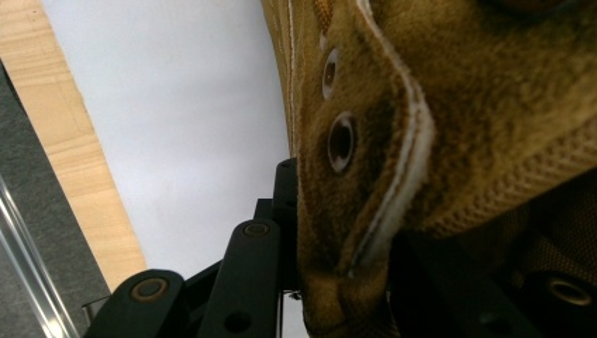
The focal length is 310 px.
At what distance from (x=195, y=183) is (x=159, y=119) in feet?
0.147

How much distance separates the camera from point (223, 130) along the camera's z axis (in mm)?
187

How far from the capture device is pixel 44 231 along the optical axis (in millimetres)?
677

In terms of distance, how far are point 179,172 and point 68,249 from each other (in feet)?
2.279

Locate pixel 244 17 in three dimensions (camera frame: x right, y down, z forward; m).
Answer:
(-0.030, -0.084, 0.169)

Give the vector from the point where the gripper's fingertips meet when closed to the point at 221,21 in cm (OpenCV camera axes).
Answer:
(-5.3, -8.4, 5.8)

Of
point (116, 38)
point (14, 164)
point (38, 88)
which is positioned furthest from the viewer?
point (14, 164)

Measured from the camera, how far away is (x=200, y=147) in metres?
0.189

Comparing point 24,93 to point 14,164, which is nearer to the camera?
point 24,93

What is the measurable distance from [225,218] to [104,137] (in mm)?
89

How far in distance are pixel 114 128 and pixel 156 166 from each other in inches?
1.29

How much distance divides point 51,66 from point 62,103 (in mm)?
22

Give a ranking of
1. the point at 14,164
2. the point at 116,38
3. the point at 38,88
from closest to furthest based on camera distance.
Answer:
the point at 116,38
the point at 38,88
the point at 14,164

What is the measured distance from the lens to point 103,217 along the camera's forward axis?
8.43 inches

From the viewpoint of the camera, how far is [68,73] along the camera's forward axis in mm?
188

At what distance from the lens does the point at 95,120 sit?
7.18 inches

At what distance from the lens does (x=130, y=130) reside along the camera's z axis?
18.5 centimetres

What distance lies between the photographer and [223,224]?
0.669ft

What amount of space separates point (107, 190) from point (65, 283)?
70.7 centimetres

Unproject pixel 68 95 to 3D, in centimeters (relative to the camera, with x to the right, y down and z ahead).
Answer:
(-14.6, -4.7, 19.1)

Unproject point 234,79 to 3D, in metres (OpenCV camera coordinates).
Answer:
(-0.038, -0.052, 0.179)

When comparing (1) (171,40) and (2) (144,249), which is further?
(2) (144,249)

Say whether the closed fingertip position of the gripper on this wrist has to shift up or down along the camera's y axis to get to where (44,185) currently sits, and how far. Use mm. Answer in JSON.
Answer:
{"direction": "down", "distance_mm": 32}

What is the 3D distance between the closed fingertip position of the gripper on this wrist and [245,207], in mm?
103

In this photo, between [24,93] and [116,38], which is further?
[24,93]

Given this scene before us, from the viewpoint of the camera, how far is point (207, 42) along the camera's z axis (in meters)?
0.172
